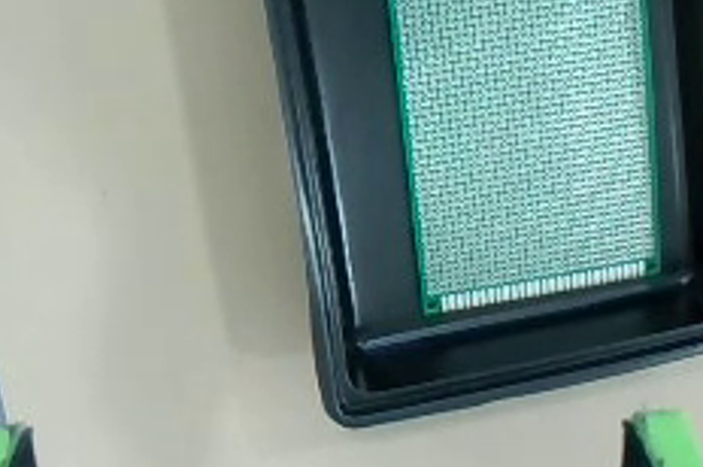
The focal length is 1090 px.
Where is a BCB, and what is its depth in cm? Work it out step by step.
Location: (522, 116)
Opposite edges: (404, 124), (648, 97)
Apparent size = sqrt((648 - 404)**2 + (124 - 97)**2) = 245 px
Physical size ~ 7.7 cm
Distance = focal length * physical size / apparent size = 1090 * 7.7 / 245 = 34.3 cm
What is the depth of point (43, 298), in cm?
32.8
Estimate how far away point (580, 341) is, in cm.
33.0
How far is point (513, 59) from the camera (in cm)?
32.3
